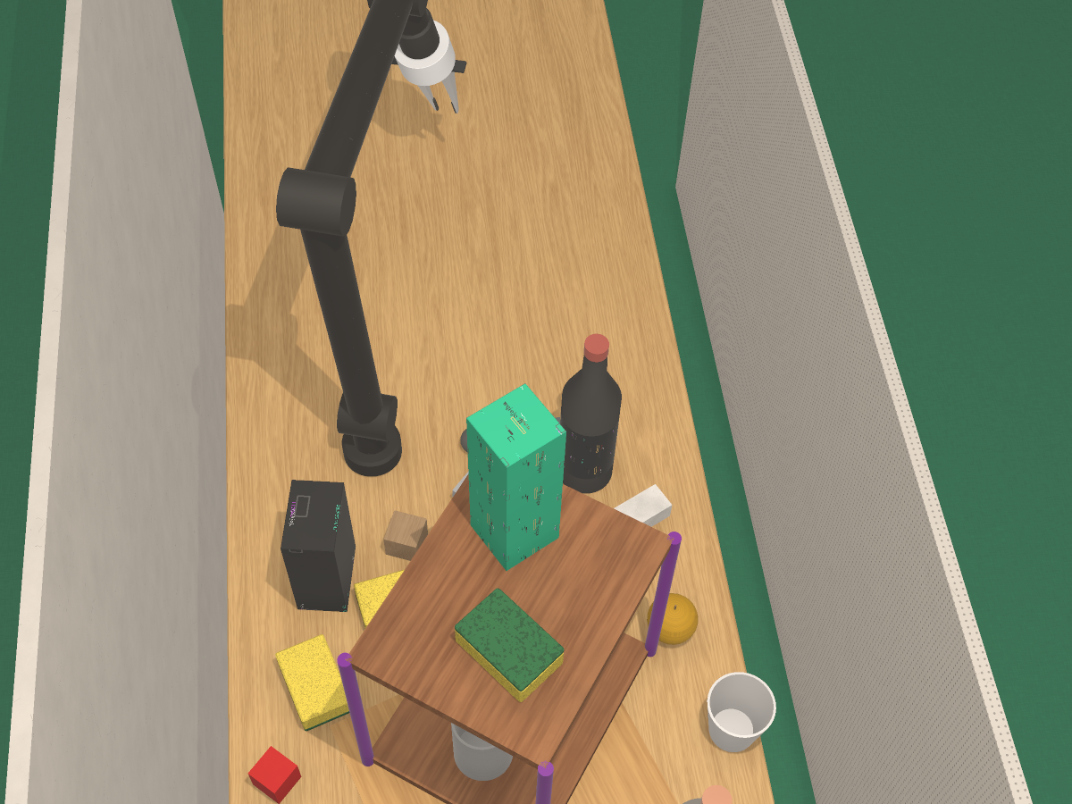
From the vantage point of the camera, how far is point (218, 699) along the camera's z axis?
2492 millimetres

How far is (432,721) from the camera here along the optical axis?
5.822 ft

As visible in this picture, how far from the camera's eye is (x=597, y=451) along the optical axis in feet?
6.17

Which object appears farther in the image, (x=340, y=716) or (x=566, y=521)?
(x=340, y=716)

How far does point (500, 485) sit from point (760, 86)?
4.265ft

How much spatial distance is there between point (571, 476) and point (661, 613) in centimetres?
28.1

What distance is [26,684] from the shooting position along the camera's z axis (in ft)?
4.53

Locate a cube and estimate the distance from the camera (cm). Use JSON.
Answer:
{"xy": [274, 774], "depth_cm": 170.9}

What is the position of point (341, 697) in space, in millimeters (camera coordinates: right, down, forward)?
(-238, 361, 1769)

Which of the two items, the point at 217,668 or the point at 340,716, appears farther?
the point at 217,668

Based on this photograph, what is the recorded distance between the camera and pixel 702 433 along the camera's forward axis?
116.53 inches

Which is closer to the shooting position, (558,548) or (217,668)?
(558,548)

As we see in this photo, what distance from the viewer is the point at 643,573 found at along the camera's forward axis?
1.56 metres

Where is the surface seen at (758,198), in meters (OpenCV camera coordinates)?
(0.395, -0.360, 2.561)

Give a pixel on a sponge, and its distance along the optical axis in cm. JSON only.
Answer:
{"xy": [314, 682], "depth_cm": 177.9}

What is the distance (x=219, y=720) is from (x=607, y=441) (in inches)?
39.78

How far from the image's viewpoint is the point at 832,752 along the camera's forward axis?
241.2 cm

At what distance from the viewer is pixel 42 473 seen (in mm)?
1505

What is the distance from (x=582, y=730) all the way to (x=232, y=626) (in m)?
0.47
